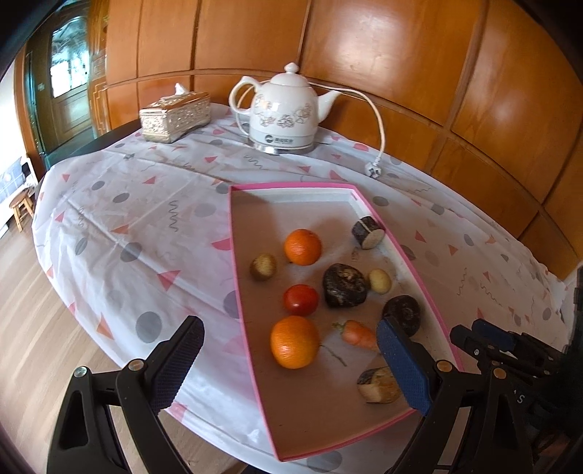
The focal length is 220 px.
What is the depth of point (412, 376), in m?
0.067
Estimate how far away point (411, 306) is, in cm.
19.2
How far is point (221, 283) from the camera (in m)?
0.210
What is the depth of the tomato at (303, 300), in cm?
19.6
